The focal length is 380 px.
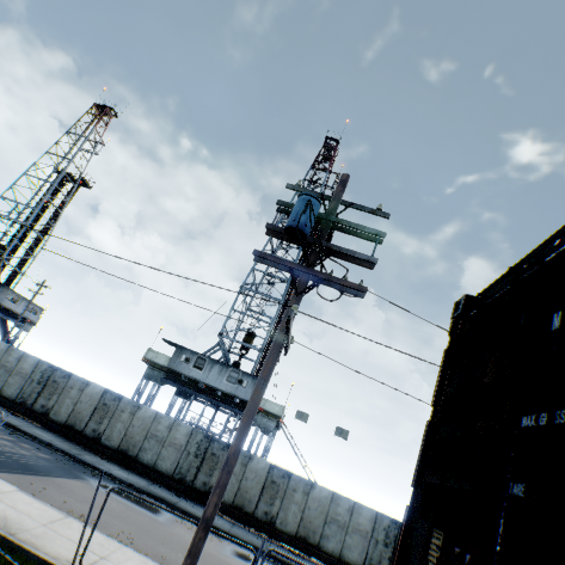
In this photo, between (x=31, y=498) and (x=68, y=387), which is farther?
(x=68, y=387)

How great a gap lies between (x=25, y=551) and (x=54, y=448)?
12214mm

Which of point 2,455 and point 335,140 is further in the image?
point 335,140

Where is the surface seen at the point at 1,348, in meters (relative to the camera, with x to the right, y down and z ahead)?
(-18.35, 4.29, 23.61)

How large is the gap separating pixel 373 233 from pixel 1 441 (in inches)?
717

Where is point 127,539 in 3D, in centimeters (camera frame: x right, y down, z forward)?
(-501, 825, 1167)

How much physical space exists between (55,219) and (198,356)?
108ft

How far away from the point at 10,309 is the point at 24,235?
40.6 ft

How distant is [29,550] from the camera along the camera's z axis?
8.09 meters

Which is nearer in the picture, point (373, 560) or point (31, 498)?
point (31, 498)

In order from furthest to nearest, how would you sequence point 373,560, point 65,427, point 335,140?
point 335,140, point 65,427, point 373,560

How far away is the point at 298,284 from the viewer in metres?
7.49

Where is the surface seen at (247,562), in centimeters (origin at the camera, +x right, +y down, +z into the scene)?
(-143, 1125, 1490)

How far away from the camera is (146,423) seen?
2190 cm

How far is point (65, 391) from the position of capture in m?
22.6

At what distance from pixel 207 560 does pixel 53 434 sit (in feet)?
43.6

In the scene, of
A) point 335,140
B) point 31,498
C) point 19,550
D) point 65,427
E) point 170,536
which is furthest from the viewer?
point 335,140

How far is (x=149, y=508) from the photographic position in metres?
16.1

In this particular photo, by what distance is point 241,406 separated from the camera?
28.6 metres

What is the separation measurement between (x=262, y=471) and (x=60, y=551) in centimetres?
1366

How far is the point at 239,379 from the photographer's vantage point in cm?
2617

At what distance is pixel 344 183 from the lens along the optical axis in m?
8.47

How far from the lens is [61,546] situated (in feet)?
29.1
